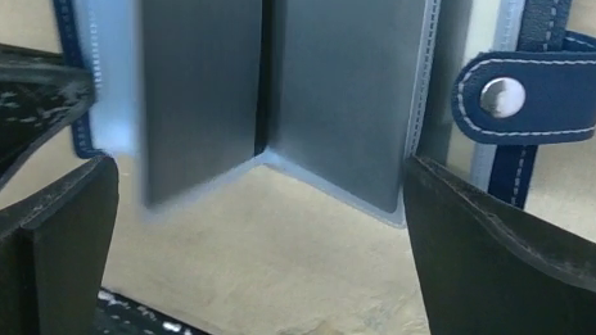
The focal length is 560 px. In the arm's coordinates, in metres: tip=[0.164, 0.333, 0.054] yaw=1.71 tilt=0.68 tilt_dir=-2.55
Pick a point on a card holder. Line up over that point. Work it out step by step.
Card holder: at (305, 95)
Where the gripper would land: (291, 133)
Offset right in the picture ≈ 0.006 m
Offset up in the picture ≈ 0.013 m
Picture right, in the arm's axes = (cos(yaw), sin(yaw)) = (cos(1.71), sin(1.71)) = (-0.139, 0.990)
Picture up, in the arm's axes = (-sin(yaw), cos(yaw)) = (-0.990, -0.139)
Move = offset right × picture right + offset up × picture up = 0.006 × (-0.139, 0.990) + 0.013 × (-0.990, -0.139) = (-0.014, 0.004) m
Target = tip + move = (0.164, 0.333) + (-0.014, 0.004) = (0.150, 0.337) m
Distance to move = √((-0.014)² + 0.004²) = 0.015 m
Lined up to begin with (within 0.02 m)? 0.015 < 0.02, so yes
